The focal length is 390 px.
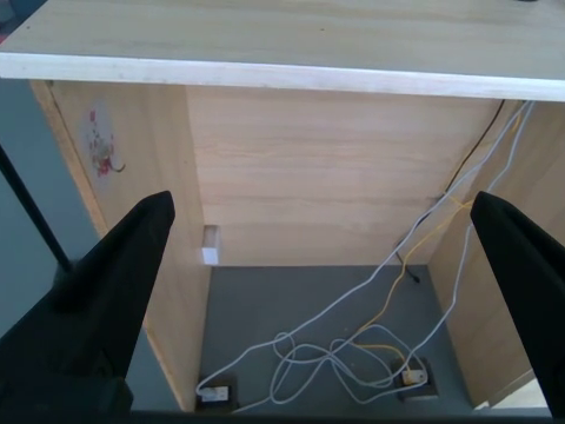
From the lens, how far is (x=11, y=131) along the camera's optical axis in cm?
169.3

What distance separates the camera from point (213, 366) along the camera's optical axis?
43.99 inches

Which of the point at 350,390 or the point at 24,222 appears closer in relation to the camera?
the point at 350,390

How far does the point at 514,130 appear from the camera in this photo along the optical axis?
0.898m

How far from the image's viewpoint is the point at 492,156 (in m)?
0.986

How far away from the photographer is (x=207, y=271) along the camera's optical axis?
1235mm

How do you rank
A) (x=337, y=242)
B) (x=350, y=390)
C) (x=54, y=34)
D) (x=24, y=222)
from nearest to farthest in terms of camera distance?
(x=54, y=34) → (x=350, y=390) → (x=337, y=242) → (x=24, y=222)

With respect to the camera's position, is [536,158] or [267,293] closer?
[536,158]

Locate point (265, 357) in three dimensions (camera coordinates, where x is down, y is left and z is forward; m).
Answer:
(0.427, 0.048, 1.141)

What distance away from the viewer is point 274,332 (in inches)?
46.79

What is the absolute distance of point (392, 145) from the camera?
98.8 centimetres

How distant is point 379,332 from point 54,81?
111.7 centimetres

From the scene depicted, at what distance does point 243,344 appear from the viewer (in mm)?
1163

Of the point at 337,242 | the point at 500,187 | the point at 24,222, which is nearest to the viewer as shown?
the point at 500,187

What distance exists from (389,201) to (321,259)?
0.319 m

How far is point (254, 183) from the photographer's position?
41.66 inches

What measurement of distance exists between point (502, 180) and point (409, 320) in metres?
0.524

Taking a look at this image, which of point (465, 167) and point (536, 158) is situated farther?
point (465, 167)

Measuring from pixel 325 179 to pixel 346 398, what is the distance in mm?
616

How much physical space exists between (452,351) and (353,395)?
34.5 cm

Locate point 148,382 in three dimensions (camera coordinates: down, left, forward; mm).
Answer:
(466, 363, 1076)

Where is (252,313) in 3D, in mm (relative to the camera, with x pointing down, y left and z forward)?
(320, 92, 1225)

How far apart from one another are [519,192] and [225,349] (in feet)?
2.917
